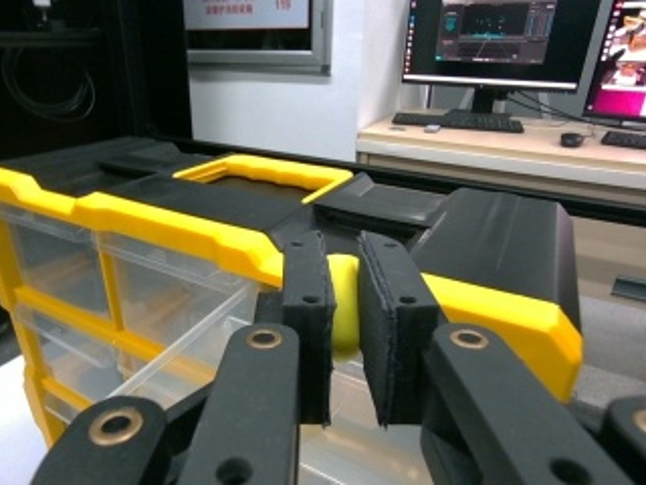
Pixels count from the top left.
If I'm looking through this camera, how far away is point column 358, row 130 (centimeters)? 141.0 centimeters
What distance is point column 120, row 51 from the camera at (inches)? 52.4 inches
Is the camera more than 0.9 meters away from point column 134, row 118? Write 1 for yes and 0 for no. 1
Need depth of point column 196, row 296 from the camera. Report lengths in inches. 9.8 inches
